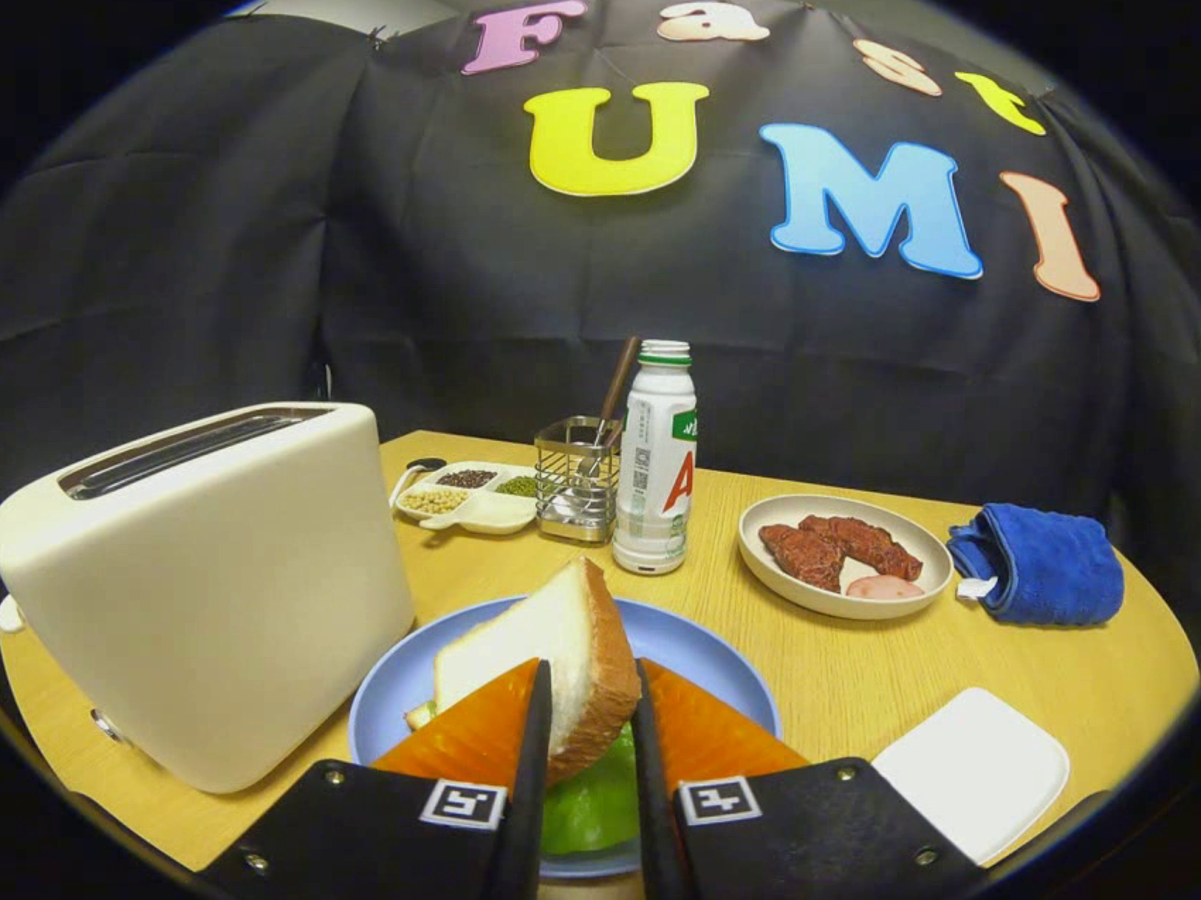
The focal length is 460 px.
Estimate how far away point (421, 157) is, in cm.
58.9
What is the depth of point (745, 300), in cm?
58.2
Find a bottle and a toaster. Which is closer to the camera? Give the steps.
Bottle: at (660, 458), depth ≈ 33.3 cm
Toaster: at (214, 578), depth ≈ 11.6 cm
Comparison: 11.6 < 33.3
Closer to the camera: toaster
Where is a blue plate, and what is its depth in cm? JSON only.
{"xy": [708, 656], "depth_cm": 23.7}
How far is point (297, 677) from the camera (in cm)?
15.4
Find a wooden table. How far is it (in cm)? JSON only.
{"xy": [879, 677], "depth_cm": 22.7}
